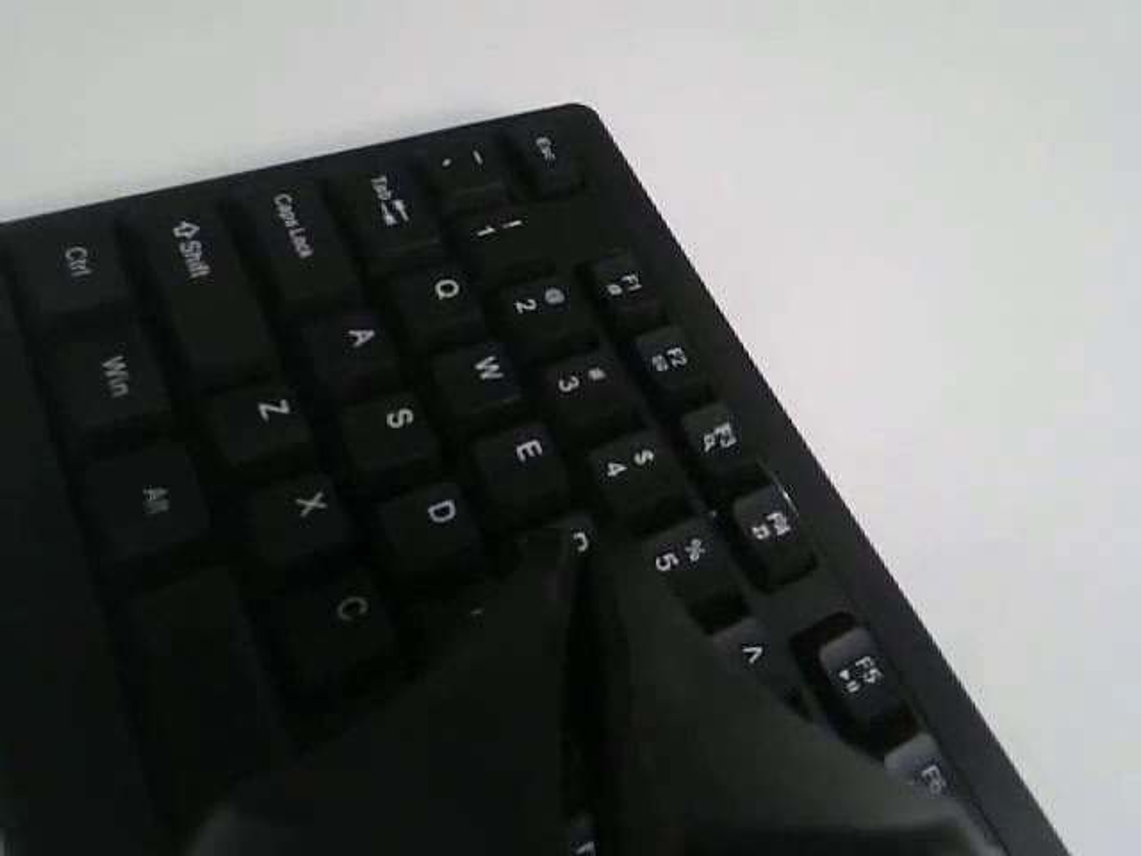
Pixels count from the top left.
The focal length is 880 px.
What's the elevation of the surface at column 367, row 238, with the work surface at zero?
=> It's 1.8 centimetres up.
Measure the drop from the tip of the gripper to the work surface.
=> I'd estimate 4.4 centimetres.
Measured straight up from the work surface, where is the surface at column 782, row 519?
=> Its height is 2.1 centimetres.
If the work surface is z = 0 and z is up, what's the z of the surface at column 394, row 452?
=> Its height is 1.8 centimetres.
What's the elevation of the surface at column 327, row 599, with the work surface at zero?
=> Its height is 1.8 centimetres.
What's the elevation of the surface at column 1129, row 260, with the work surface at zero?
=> Its height is 0.0 centimetres.
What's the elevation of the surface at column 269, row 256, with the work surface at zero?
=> Its height is 1.7 centimetres.
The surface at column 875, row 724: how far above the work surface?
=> Its height is 2.2 centimetres.
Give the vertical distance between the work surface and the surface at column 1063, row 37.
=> It's 0.0 centimetres up.
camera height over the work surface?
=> It's 16.1 centimetres up.
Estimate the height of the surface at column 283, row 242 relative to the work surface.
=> Its height is 1.7 centimetres.
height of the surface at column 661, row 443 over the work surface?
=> It's 2.0 centimetres up.
